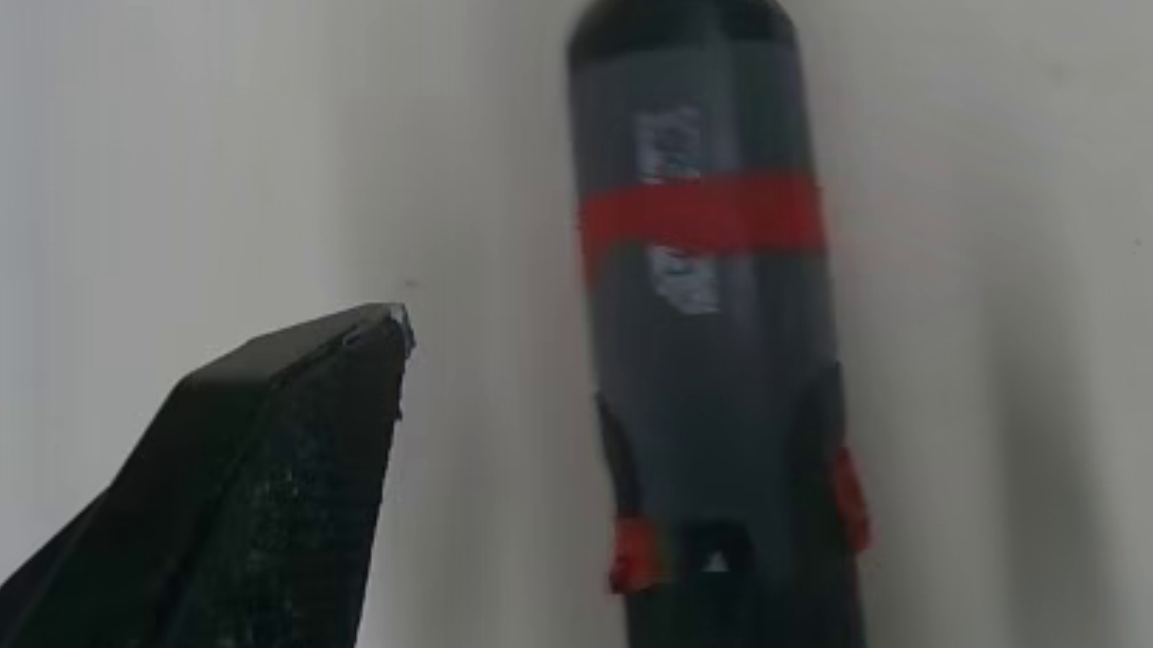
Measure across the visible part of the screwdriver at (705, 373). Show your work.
Actual size ≈ 3.2 cm
Edges: (594, 384), (837, 361)
Size in the image = √((837 − 594)² + (384 − 361)²) = 244 px
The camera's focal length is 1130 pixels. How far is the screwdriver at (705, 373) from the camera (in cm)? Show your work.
Depth = focal length × actual size / size in the image = 1130 × 3.2 / 244 = 14.8 cm
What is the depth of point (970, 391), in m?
0.165
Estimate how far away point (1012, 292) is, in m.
0.165
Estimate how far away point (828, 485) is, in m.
0.144
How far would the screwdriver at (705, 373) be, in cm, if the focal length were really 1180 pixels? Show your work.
Depth = focal length × actual size / size in the image = 1180 × 3.2 / 244 = 15.5 cm
